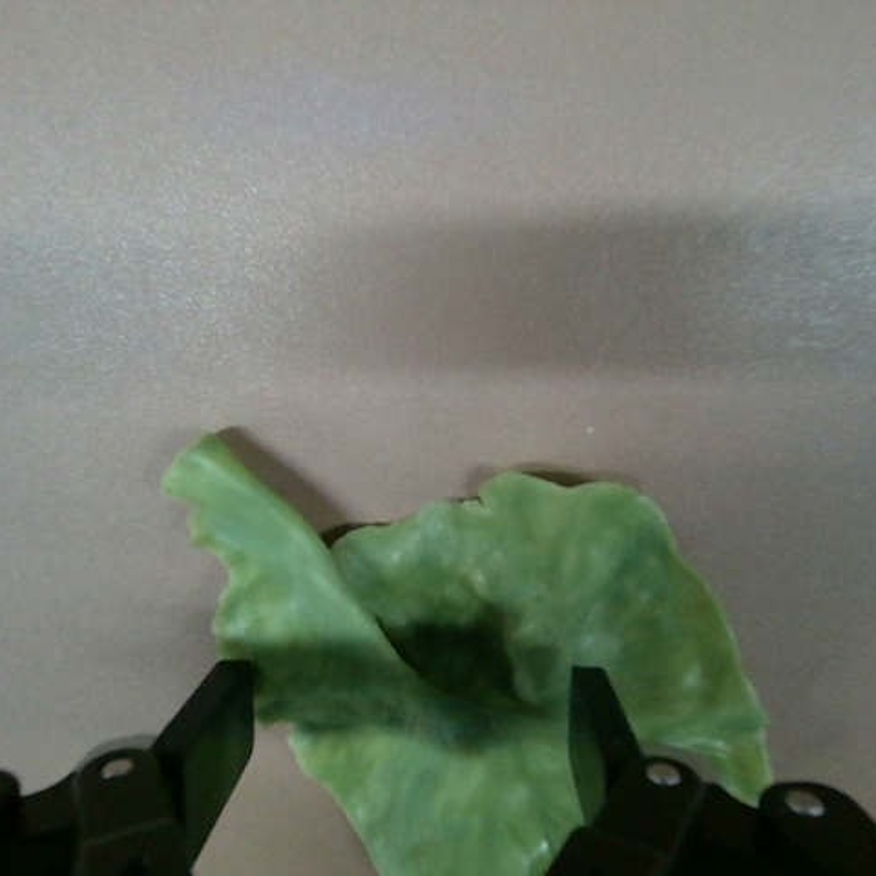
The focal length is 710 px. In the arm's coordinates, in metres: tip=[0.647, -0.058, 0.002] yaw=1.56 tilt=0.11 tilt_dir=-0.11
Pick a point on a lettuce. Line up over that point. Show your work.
Lettuce: pixel (415, 646)
Where the gripper would land: (410, 713)
Error right in the image ≈ 0.003 m
Error up in the image ≈ 0.019 m
Image right, in the arm's axes = (cos(yaw), sin(yaw)) = (cos(1.56), sin(1.56)) = (0.011, 1.000)
Image up, in the arm's axes = (-sin(yaw), cos(yaw)) = (-1.000, 0.011)
Move = error right · image right + error up · image up = 0.003 · (0.011, 1.000) + 0.019 · (-1.000, 0.011) = (-0.019, 0.003) m
New position = tip + move = (0.647, -0.058) + (-0.019, 0.003) = (0.628, -0.055) m
Length of the move = √((-0.019)² + 0.003²) = 0.019 m
Lined up before moving (within 0.02 m)? 0.019 < 0.02, so yes
